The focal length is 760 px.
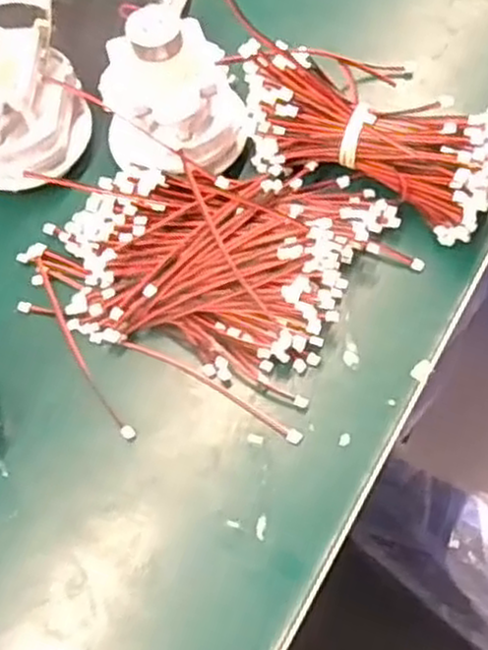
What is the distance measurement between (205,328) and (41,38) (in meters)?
0.160

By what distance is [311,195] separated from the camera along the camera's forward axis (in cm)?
37.0

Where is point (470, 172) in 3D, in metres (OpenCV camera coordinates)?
(0.101, -0.068, 0.338)

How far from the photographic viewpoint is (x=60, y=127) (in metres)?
0.375

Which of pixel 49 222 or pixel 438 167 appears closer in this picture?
pixel 438 167

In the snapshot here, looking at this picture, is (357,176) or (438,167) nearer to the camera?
(438,167)

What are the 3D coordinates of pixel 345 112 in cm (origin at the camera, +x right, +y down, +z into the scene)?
(4.9, -10.2, 36.4)

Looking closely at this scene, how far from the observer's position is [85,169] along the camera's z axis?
0.399 metres

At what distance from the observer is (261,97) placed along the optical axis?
370 millimetres

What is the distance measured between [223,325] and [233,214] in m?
0.053

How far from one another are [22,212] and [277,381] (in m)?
0.160

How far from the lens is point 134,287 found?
0.353 metres

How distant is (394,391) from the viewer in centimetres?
34.2

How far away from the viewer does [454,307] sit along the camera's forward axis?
359mm

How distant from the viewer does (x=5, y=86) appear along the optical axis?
0.341 metres

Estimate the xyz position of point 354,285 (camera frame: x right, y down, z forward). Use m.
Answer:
(0.053, -0.019, 0.365)

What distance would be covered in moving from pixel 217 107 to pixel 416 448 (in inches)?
13.66

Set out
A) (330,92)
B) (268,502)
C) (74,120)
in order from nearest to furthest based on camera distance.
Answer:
1. (268,502)
2. (330,92)
3. (74,120)

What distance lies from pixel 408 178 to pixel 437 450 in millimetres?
306

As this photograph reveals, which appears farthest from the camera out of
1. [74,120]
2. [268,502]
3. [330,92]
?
[74,120]

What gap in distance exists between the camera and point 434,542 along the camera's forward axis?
482mm

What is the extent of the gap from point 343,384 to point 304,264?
2.26 inches

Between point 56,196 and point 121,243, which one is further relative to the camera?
point 56,196
